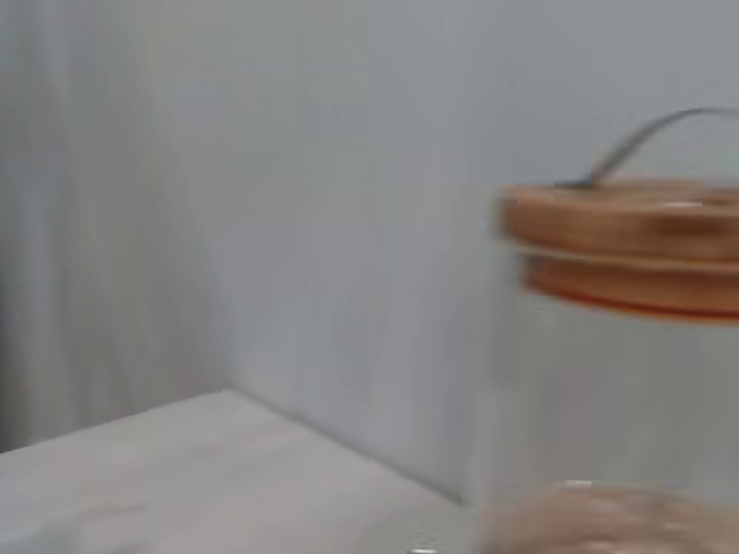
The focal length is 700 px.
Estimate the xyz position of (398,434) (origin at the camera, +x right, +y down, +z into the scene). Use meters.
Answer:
(0.022, 0.157, 0.706)

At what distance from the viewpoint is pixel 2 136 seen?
145.4cm

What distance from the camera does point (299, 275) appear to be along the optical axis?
30.89 inches

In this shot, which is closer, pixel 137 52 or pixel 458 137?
pixel 458 137

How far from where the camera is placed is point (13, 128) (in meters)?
1.40

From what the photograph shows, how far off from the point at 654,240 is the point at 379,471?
558mm

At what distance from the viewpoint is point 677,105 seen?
454 millimetres

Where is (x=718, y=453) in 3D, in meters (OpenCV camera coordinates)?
(0.223, 0.114, 0.461)

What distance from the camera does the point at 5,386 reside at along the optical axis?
5.634 feet

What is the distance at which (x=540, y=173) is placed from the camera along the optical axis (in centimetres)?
53.6

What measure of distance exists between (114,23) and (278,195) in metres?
0.45

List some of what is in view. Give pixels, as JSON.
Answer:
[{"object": "glass dispenser", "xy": [601, 392]}]

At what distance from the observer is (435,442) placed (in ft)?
2.20

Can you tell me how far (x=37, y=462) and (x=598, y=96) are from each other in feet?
2.14

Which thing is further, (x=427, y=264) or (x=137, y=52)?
(x=137, y=52)

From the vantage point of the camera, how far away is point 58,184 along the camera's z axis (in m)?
1.27

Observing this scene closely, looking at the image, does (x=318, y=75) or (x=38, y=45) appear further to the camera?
(x=38, y=45)

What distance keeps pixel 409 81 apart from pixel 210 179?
364 mm
